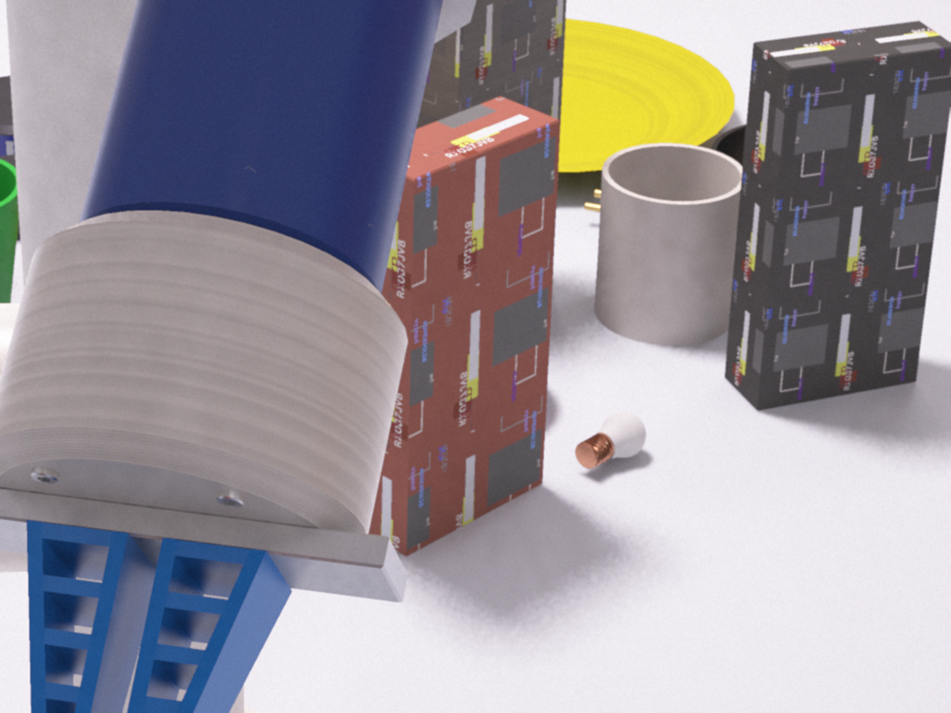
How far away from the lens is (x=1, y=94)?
156.6 centimetres

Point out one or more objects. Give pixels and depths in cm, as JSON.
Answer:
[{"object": "bulb", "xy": [612, 440], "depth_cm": 127.1}]

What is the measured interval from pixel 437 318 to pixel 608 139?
1.560 ft

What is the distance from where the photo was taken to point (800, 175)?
4.179 feet

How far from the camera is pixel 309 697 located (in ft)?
3.640

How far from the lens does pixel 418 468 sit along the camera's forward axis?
1.188 meters

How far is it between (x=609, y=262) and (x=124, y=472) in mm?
942

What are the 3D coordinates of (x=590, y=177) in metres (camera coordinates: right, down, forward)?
(0.068, -0.106, 1.571)

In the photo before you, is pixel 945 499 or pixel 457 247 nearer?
pixel 457 247

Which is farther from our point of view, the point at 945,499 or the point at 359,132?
the point at 945,499

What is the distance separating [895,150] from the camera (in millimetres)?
1289

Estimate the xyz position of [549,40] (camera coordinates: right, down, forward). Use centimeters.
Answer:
(3.8, -16.3, 136.6)

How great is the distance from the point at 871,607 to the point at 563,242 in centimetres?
38.1

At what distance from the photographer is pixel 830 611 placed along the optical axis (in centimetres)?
117.8

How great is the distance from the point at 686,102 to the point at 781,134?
0.386 metres

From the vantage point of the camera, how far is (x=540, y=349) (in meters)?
1.224

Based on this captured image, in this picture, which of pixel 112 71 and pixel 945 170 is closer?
pixel 112 71

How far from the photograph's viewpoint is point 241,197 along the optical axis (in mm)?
474
